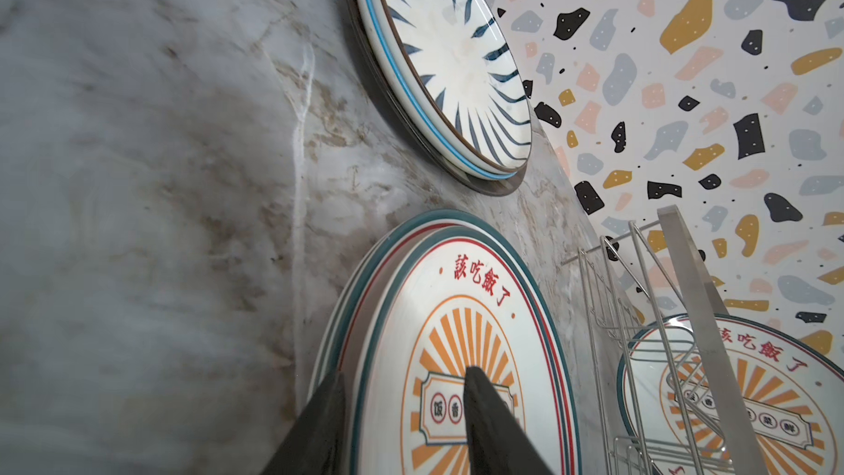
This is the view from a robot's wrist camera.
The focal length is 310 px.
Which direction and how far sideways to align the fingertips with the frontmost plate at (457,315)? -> 3.0 centimetres to the right
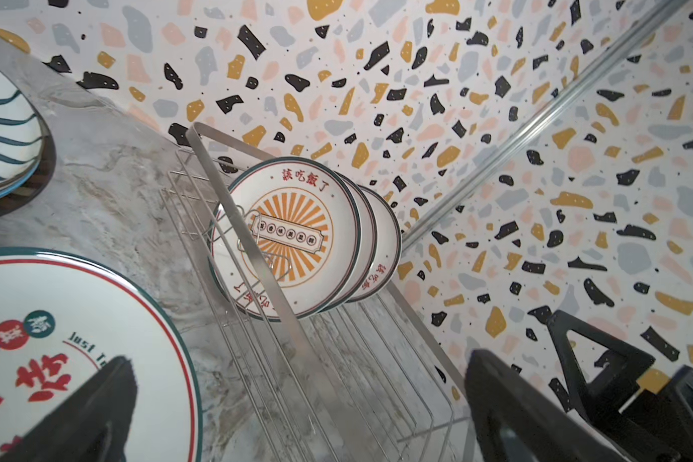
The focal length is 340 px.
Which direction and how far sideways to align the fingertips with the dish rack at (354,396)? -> 7.7 centimetres to the right
